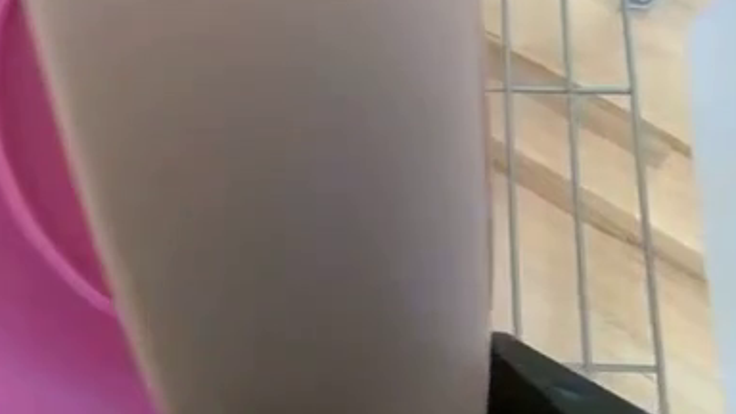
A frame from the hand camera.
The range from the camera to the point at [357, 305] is 0.065 m.
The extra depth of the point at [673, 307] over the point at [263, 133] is 0.208 m.
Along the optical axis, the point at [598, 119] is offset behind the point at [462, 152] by 0.225 m.
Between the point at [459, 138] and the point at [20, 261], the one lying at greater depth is the point at [20, 261].
